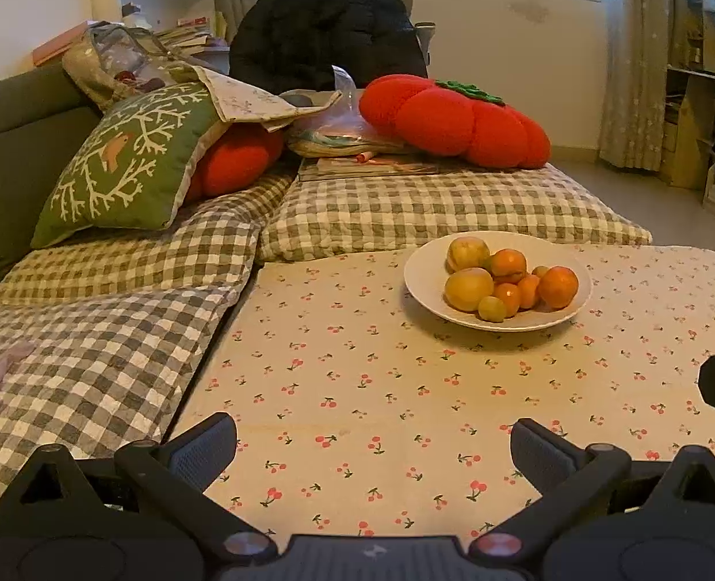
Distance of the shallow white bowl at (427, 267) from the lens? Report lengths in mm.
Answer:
about 500 millimeters
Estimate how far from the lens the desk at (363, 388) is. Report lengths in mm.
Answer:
about 391 millimeters
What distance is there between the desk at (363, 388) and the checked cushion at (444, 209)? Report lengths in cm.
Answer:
about 32.5 centimeters
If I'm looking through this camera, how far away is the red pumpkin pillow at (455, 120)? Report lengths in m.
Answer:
about 0.653 meters
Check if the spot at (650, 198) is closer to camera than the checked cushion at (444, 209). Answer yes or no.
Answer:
no
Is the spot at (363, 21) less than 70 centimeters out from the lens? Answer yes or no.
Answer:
no
